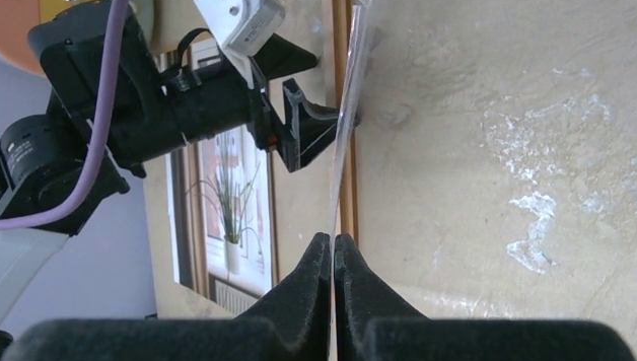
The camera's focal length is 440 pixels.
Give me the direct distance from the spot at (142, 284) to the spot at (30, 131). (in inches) 26.0 inches
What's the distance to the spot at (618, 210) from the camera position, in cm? 27.5 centimeters
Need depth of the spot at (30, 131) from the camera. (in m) 0.325 meters
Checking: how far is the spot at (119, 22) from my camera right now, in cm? 28.1 centimeters
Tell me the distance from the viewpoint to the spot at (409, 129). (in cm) 39.2 centimeters
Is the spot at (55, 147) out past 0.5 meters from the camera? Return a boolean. false
